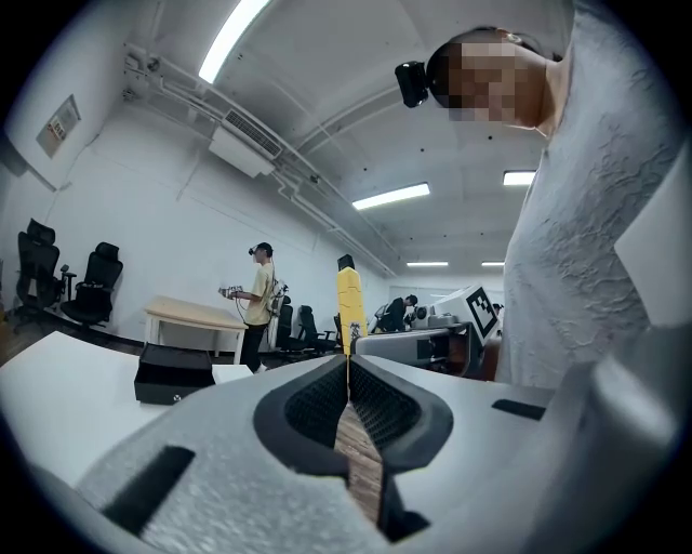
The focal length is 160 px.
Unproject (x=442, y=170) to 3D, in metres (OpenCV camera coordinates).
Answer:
(1.556, -1.748, 2.162)

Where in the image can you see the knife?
[349, 306]

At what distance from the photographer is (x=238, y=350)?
144.4 centimetres

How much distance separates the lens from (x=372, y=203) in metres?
2.31

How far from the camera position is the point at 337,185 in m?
3.04

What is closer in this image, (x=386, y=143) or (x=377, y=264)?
(x=386, y=143)

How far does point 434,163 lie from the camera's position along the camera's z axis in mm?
2090

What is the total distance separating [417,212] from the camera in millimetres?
3412

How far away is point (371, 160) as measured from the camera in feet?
7.61

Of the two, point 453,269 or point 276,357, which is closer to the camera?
point 276,357

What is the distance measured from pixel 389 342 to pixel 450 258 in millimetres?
5811

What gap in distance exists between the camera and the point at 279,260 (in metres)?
2.75

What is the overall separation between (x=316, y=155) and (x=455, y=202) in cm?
278.7

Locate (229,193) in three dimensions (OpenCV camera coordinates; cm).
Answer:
(-175.0, -126.2, 197.5)

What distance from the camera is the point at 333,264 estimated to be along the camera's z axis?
3.85 m

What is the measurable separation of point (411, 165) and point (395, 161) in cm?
26.9

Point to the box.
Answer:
(174,372)

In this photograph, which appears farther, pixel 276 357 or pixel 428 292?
pixel 428 292

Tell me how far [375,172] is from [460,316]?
3.09m
